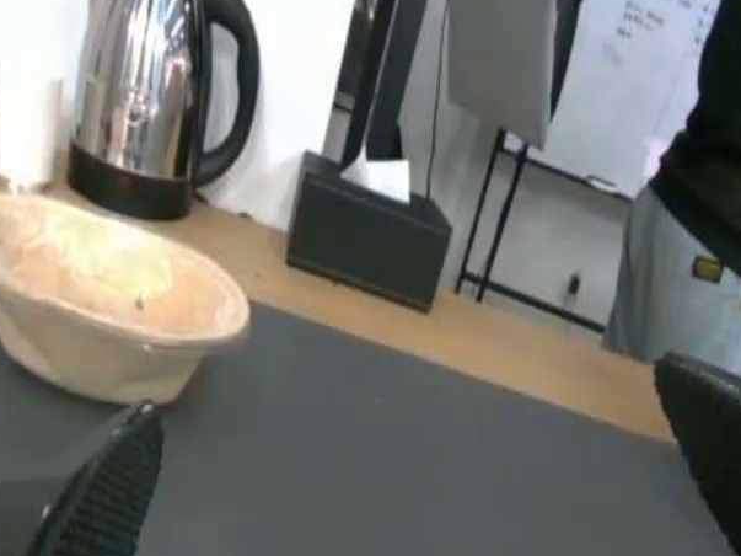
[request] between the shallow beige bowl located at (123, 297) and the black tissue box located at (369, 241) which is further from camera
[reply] the black tissue box
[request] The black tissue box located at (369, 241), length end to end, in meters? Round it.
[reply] around 0.20 meters
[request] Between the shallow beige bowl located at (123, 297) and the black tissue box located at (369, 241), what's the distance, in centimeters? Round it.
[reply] around 36 centimeters
